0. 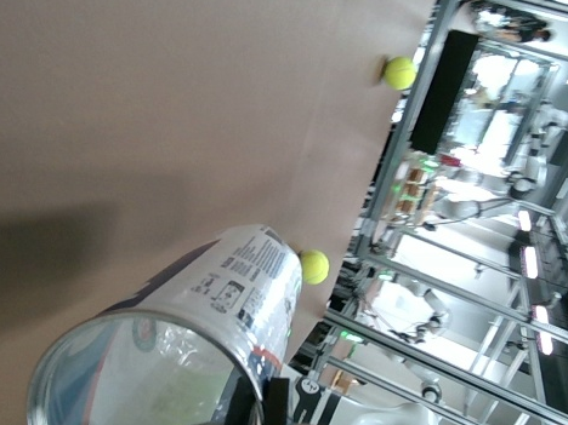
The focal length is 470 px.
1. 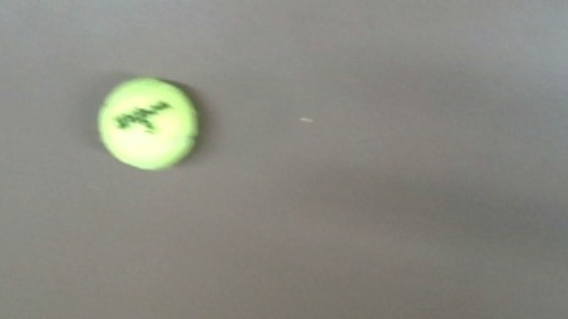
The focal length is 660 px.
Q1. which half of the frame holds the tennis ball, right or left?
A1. Left

